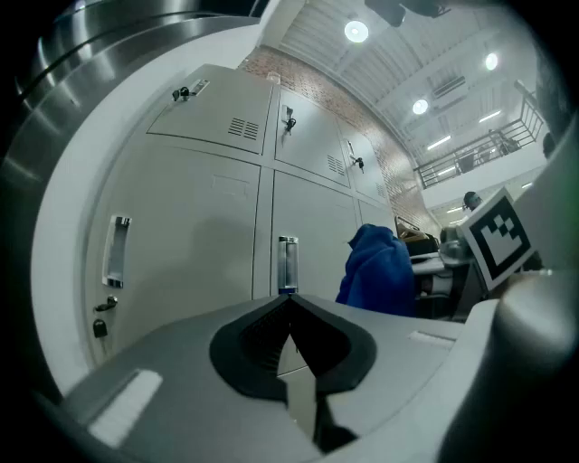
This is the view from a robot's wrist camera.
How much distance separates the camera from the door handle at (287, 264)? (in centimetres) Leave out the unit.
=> 24.6
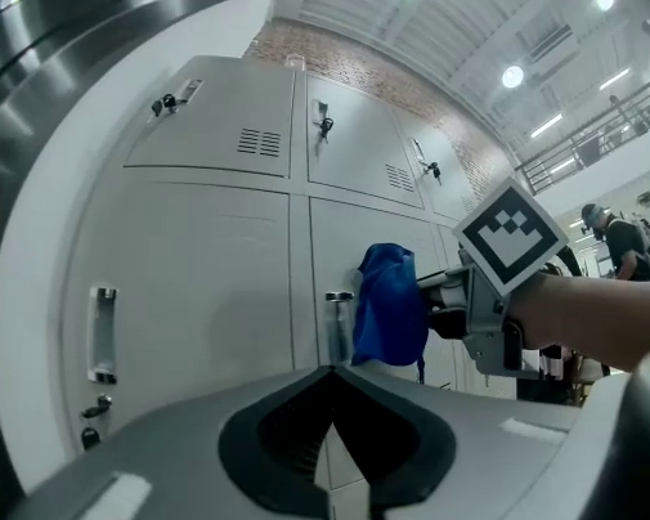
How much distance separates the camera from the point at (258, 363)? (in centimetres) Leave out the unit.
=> 19.1
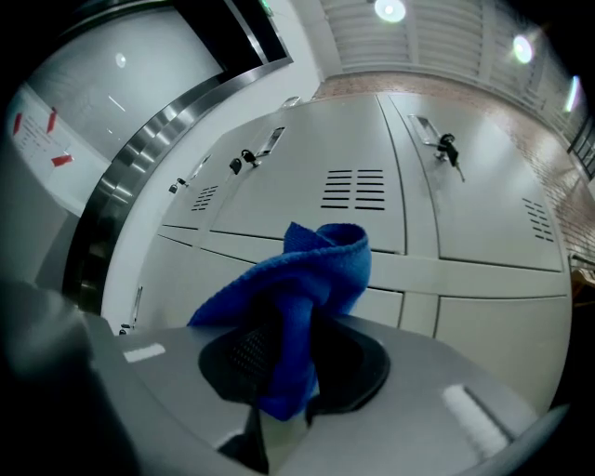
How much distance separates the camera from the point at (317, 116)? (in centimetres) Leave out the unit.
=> 25.4
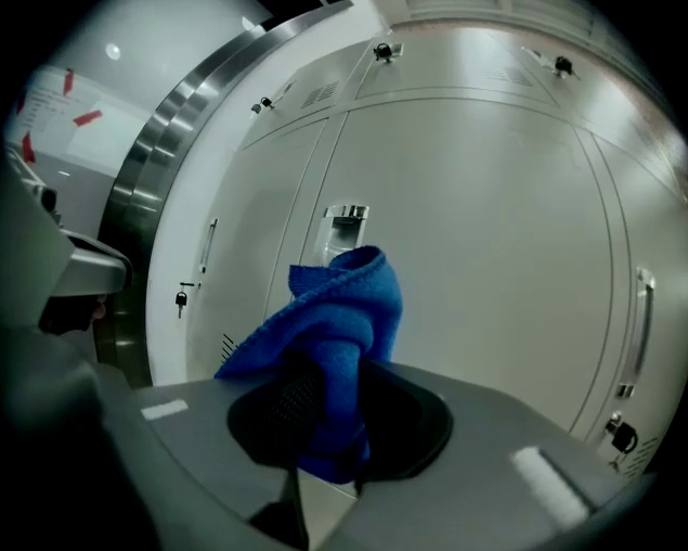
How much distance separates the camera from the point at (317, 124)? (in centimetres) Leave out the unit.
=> 17.6
